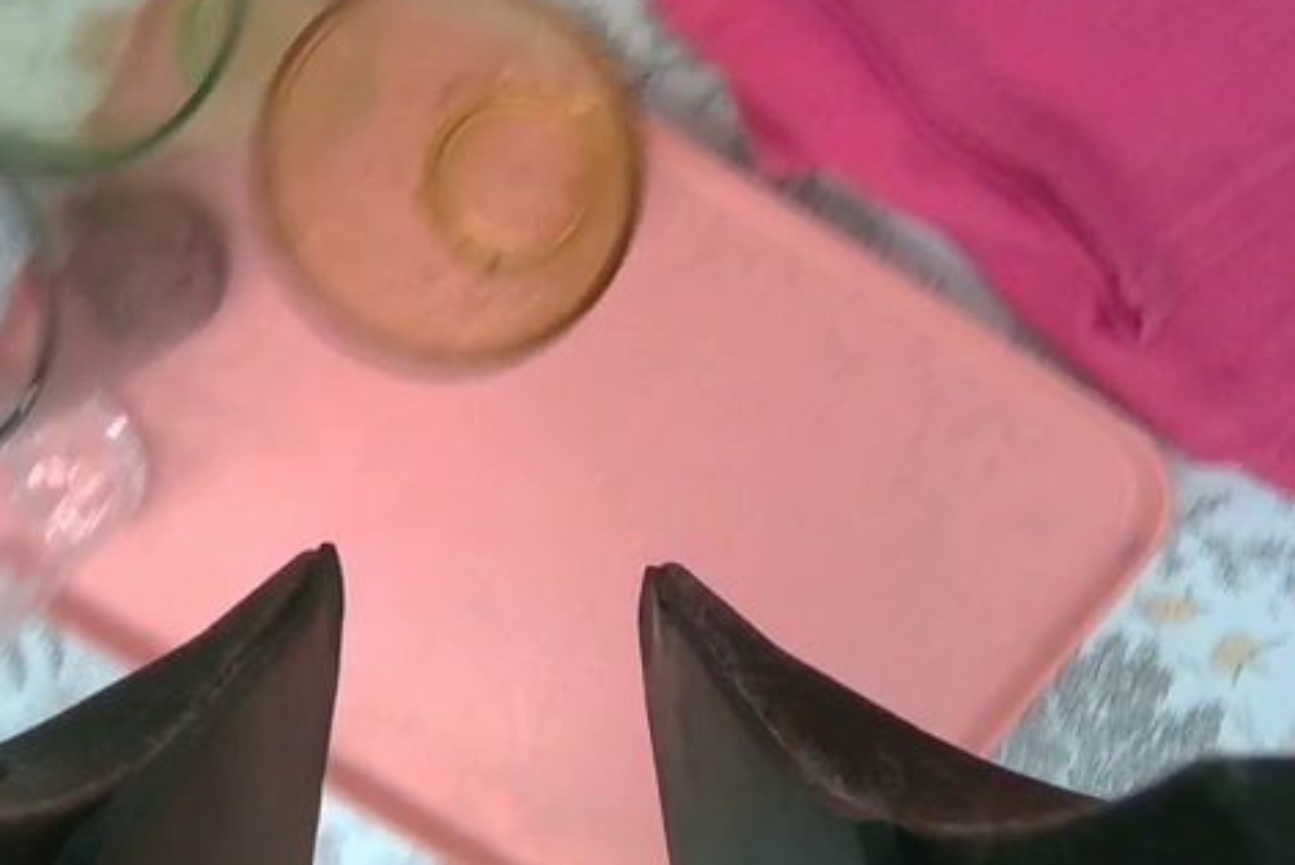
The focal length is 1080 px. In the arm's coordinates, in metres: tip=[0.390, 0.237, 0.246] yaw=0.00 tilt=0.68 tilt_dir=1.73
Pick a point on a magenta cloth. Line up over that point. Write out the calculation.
Magenta cloth: at (991, 64)
Going straight down, the gripper lands at: (584, 364)
Gap right in the picture ~ 0.118 m
Gap up in the picture ~ 0.093 m
Picture right, in the arm's axes = (cos(yaw), sin(yaw)) = (cos(0.00), sin(0.00)) = (1.000, 0.000)
Picture up, in the arm's axes = (-sin(yaw), cos(yaw)) = (0.000, 1.000)
Move = gap right * picture right + gap up * picture up = 0.118 * (1.000, 0.000) + 0.093 * (0.000, 1.000) = (0.118, 0.093) m
Goal = tip + move = (0.390, 0.237) + (0.118, 0.093) = (0.508, 0.330) m
Distance to move = sqrt(0.118**2 + 0.093**2) = 0.150 m
Lined up before moving (within 0.02 m)? 0.150 >= 0.02, so no
